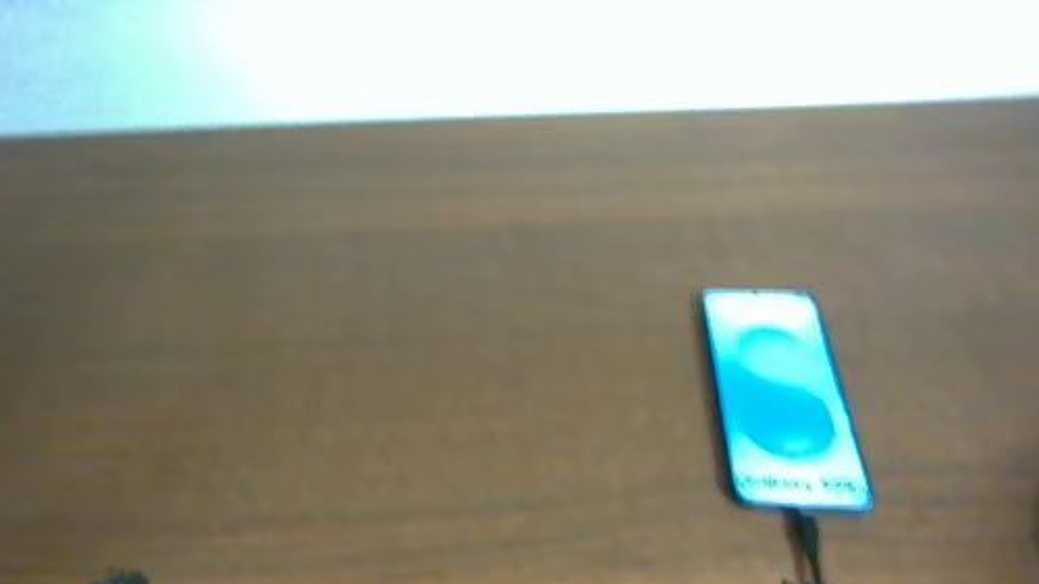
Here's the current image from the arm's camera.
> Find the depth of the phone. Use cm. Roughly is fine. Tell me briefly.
Roughly 38cm.
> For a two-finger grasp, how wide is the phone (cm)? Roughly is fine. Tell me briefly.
8cm or so.
